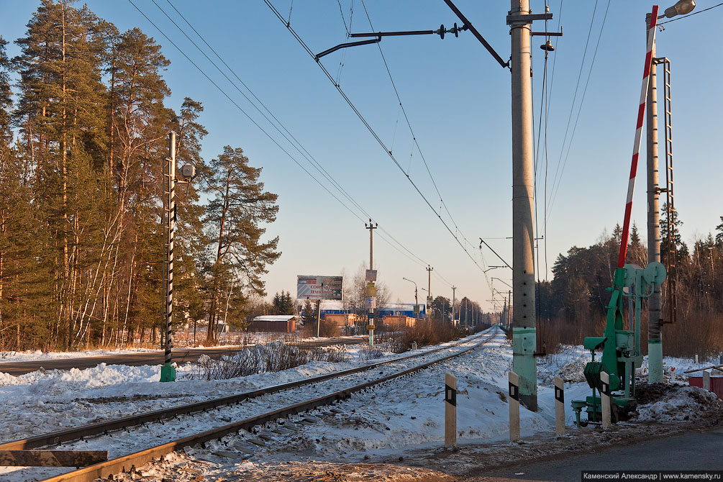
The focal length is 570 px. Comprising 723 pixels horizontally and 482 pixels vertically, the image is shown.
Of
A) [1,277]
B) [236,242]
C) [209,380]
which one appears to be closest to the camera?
[209,380]

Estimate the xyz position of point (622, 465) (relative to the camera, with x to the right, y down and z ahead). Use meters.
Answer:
(3.11, 2.68, 6.81)

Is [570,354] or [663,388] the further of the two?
[570,354]

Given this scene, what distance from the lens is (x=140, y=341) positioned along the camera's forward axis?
43.5 metres

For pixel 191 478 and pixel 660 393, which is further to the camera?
pixel 660 393

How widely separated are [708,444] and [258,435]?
6667 mm

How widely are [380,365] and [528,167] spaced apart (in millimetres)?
14268

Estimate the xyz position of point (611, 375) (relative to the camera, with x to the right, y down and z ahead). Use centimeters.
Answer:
(498, 267, 1137)

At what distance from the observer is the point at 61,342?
3431cm

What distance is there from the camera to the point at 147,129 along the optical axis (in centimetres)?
3962

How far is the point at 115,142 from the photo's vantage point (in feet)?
133

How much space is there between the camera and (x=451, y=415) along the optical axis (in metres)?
8.25

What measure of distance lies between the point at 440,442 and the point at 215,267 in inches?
1625

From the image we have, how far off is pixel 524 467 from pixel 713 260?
61.0m

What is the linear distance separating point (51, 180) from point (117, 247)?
621cm

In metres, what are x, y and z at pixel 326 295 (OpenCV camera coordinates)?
(-3.96, 6.23, 65.56)

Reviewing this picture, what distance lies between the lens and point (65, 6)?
37.3 m

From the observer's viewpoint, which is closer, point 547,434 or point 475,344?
point 547,434

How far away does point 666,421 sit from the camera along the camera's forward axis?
1061 centimetres

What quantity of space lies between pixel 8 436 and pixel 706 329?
86.9 feet

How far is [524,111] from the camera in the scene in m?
12.5

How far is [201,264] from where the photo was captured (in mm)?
48875

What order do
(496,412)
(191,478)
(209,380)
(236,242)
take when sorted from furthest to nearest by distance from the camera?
(236,242) > (209,380) > (496,412) > (191,478)
